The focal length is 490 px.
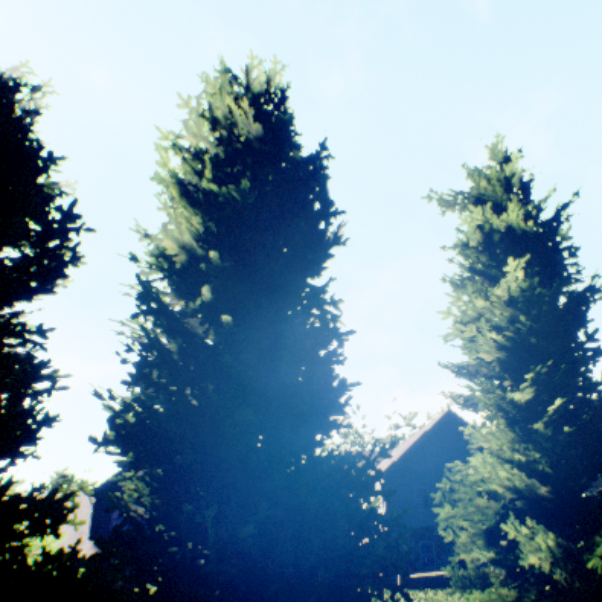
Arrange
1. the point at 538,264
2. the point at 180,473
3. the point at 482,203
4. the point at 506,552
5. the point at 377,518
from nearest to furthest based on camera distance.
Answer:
the point at 180,473 < the point at 377,518 < the point at 506,552 < the point at 538,264 < the point at 482,203

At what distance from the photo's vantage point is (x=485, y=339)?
9.76m

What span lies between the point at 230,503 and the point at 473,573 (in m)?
5.37

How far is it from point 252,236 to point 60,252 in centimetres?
439

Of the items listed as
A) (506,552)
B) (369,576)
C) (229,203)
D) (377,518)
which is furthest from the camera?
(506,552)

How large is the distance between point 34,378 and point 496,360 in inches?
333

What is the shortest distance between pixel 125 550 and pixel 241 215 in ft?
16.3

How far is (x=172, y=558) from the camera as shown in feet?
18.9

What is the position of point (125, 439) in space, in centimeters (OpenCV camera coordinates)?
(-226, 184, 661)

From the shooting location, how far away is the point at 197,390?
758 cm

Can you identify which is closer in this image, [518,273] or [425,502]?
[518,273]

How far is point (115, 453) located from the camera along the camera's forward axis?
735cm

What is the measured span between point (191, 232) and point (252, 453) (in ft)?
11.5

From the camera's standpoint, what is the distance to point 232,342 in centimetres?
685

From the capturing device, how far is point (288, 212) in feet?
27.9

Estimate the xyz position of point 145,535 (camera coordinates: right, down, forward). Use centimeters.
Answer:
(-171, 261, 544)

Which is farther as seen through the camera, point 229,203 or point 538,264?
point 538,264

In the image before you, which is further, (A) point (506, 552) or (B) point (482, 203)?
(B) point (482, 203)

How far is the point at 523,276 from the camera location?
11182 mm

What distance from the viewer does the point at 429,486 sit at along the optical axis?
1221 inches

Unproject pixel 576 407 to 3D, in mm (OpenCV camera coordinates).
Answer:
(5732, 2196, 9298)

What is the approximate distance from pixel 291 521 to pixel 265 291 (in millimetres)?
3798

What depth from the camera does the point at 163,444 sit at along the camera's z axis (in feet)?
21.8
